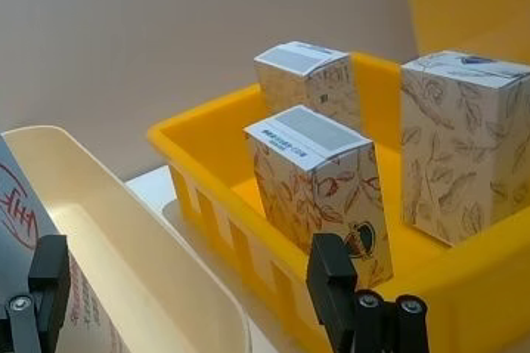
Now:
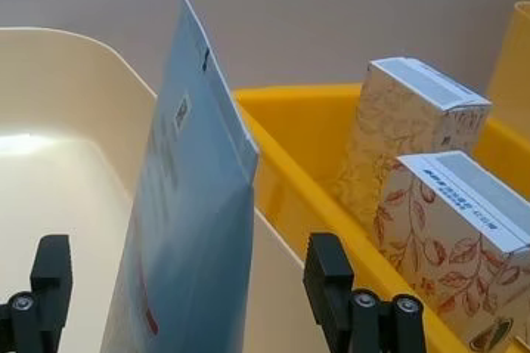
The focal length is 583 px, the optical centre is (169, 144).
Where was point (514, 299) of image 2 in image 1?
[352, 204]
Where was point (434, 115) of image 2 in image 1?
[301, 83]
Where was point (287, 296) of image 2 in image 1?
[178, 263]
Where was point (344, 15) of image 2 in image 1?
[258, 24]
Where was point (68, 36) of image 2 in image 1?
[27, 130]
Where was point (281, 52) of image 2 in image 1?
[216, 75]
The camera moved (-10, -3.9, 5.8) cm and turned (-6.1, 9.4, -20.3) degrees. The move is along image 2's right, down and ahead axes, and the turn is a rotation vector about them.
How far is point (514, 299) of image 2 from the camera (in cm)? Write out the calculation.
Match in image 1: (352, 204)
Lens distortion: small
Without the rotation = (352, 204) rotated by (6.1, -9.4, 20.3) degrees = (232, 183)
Parallax in x = 232 - 514 = -282 px
Pixels from centre = 232 - 169 = 63 px
Depth = (focal length × move right - pixels from centre × move ahead) / parallax = (583 × (-10) - 63 × 5.8) / (-282) = (-5830 - 365.4) / (-282) = -6195.4 / (-282) = 22.0 cm
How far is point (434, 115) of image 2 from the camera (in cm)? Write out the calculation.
Match in image 1: (301, 83)
Lens distortion: small
Without the rotation = (301, 83) rotated by (6.1, -9.4, 20.3) degrees = (230, 56)
Parallax in x = 230 - 434 = -204 px
Pixels from centre = 230 - 169 = 61 px
Depth = (focal length × move right - pixels from centre × move ahead) / parallax = (583 × (-10) - 61 × 5.8) / (-204) = (-5830 - 353.8) / (-204) = -6183.8 / (-204) = 30.3 cm
